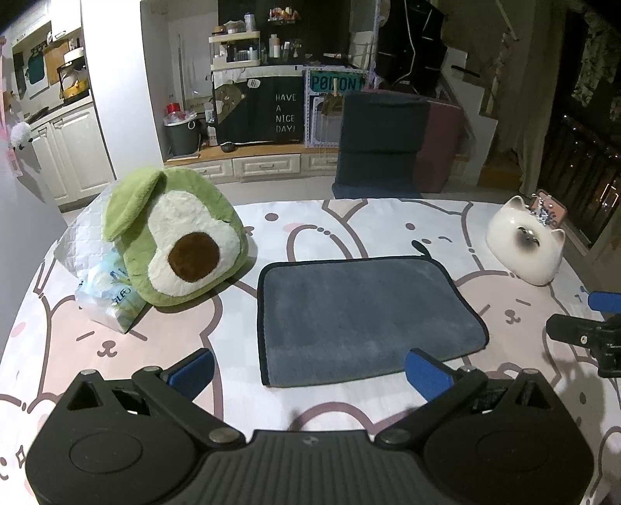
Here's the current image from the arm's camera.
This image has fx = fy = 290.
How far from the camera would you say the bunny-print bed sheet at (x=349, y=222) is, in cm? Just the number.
51.9

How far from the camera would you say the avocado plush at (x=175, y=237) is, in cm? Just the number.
33.3

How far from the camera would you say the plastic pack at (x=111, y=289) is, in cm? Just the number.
31.4

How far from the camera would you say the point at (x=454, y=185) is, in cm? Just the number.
218.8

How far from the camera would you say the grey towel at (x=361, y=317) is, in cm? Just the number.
37.0

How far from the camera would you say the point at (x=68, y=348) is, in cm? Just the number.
31.7

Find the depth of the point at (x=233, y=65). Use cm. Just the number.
142.5

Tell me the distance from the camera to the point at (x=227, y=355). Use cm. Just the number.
34.0

